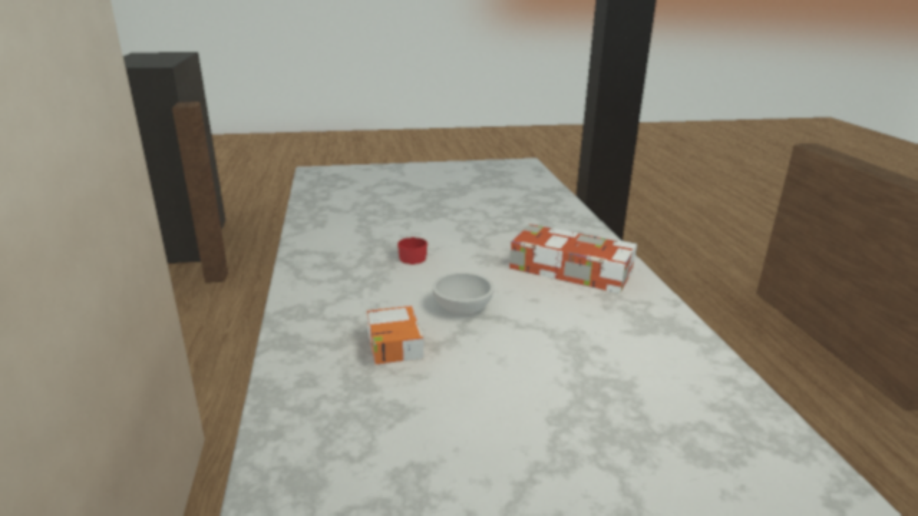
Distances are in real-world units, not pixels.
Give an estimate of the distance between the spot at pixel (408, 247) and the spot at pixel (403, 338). 12.2 in
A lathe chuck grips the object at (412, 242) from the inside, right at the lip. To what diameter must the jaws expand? 1.8 in
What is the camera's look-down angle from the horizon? 25 deg
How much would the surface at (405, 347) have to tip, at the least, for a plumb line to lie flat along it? 1 deg
